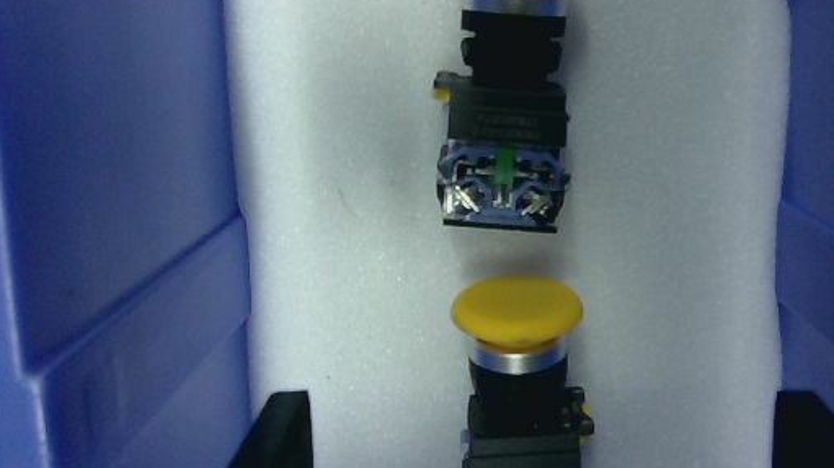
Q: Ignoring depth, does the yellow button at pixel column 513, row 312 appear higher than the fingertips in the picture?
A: Yes.
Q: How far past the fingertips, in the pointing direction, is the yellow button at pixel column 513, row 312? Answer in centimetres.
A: In the gripper's forward direction, the gap from the tips to the yellow button at pixel column 513, row 312 measures 6 cm.
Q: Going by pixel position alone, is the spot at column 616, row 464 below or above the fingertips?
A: The spot at column 616, row 464 appears below the fingertips in the image.
